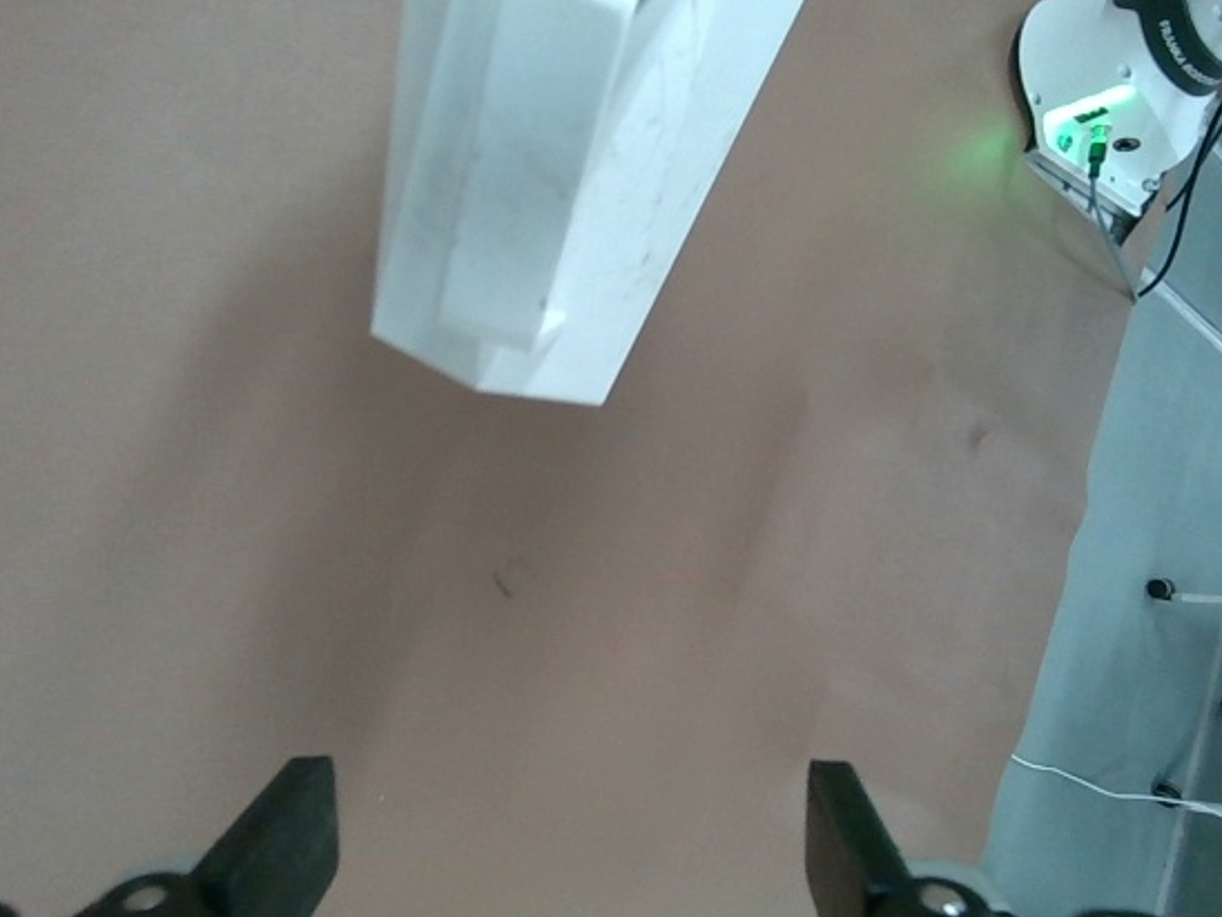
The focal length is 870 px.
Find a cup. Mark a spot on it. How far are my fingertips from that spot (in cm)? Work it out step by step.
Where the fingertips would meet: pixel (570, 818), depth ≈ 16.4 cm
Cup: pixel (576, 161), depth ≈ 18.9 cm
Forward = object depth - fingertip depth = 18.9 - 16.4 = 2.5 cm
Right of the fingertips ≈ 0.0 cm
Down from the fingertips ≈ -13.5 cm
Total distance = sqrt(forward^2 + right^2 + down^2) = sqrt(2.5^2 + 0.0^2 + (-13.5)^2) = 13.7 cm
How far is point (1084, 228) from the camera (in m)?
0.840
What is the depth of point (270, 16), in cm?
50.2
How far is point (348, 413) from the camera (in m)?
0.517
